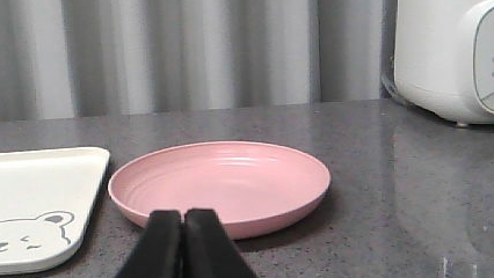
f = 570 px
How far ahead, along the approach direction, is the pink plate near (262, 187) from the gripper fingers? about 37.0 centimetres
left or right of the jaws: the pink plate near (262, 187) right
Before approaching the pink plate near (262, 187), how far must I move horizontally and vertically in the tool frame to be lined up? right by 7.6 centimetres, down by 18.9 centimetres
